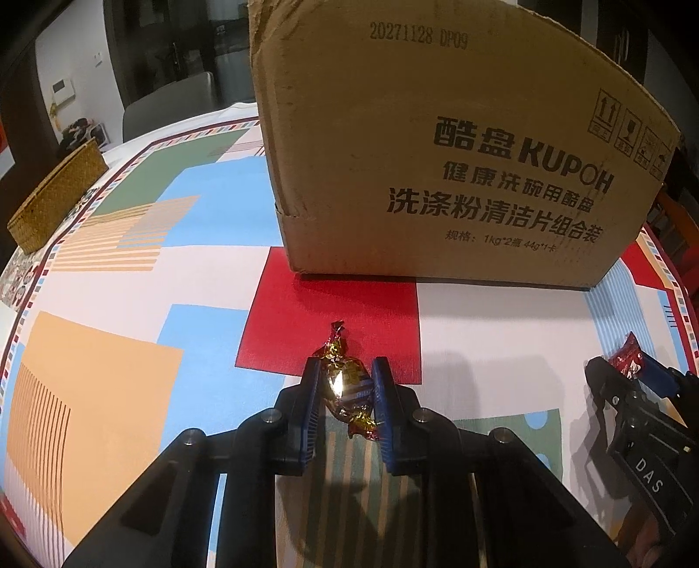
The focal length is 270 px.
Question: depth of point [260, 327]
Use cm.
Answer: 14.5

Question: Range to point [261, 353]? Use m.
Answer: 0.136

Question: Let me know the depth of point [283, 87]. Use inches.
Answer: 2.8

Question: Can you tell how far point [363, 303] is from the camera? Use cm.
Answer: 15.3

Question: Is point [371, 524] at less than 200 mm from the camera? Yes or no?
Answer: yes

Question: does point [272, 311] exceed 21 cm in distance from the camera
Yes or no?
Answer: no

